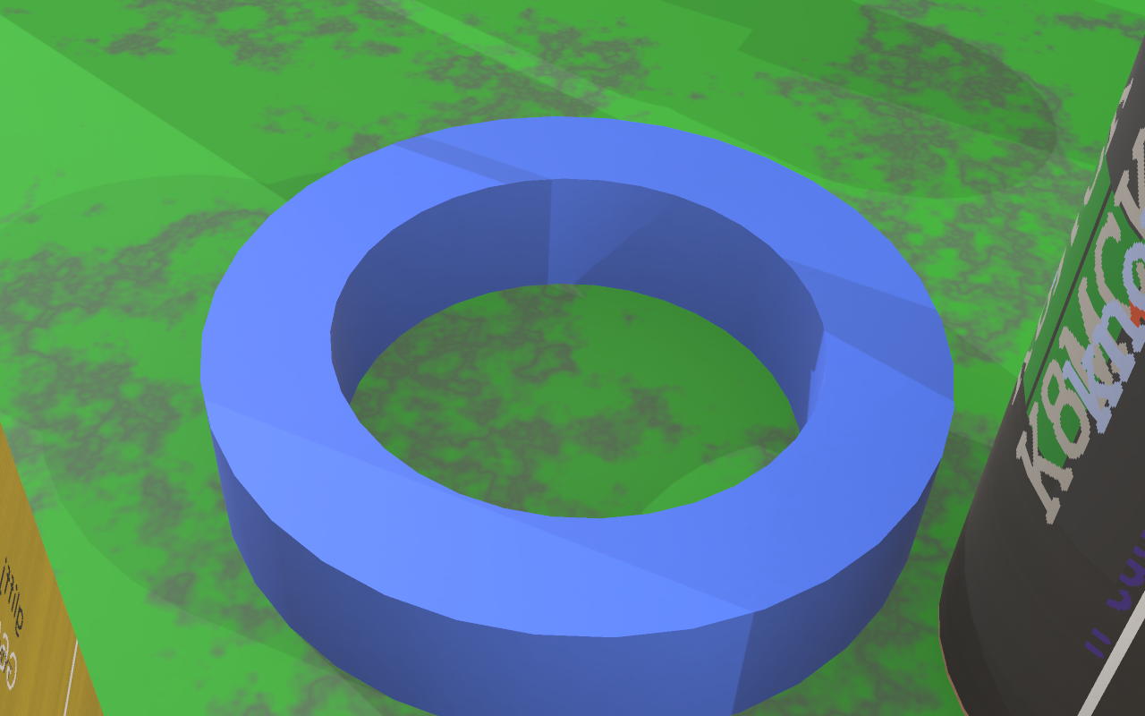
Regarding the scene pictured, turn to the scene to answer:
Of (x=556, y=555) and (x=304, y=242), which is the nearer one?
(x=556, y=555)

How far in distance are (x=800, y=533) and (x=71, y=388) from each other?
0.411 feet

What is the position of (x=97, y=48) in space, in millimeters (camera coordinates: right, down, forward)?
(-106, -69, 309)

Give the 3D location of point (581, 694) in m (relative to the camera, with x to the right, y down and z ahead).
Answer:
(0.001, 0.044, 0.182)

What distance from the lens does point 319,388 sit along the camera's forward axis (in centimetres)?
20.2

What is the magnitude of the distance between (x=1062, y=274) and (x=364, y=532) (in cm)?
9.3

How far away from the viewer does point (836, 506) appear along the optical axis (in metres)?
0.19

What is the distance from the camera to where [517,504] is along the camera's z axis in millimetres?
219

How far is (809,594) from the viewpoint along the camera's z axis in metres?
0.18

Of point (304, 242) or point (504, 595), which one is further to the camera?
point (304, 242)

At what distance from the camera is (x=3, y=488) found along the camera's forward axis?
0.12m

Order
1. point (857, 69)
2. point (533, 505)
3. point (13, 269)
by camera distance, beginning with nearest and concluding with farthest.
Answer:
point (533, 505)
point (13, 269)
point (857, 69)

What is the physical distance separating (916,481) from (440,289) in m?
0.09

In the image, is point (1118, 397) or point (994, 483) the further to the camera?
point (994, 483)

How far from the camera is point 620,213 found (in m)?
0.24

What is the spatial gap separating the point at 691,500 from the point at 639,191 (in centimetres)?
5.6

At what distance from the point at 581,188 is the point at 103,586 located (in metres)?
0.10

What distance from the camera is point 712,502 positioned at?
18.9 centimetres

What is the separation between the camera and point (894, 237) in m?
0.27

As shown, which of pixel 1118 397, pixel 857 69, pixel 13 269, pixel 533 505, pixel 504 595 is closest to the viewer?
pixel 1118 397

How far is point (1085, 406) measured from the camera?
0.15 meters

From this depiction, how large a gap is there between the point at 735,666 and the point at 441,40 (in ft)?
0.60

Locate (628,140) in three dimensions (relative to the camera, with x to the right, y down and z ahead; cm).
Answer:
(1.0, -3.9, 25.0)
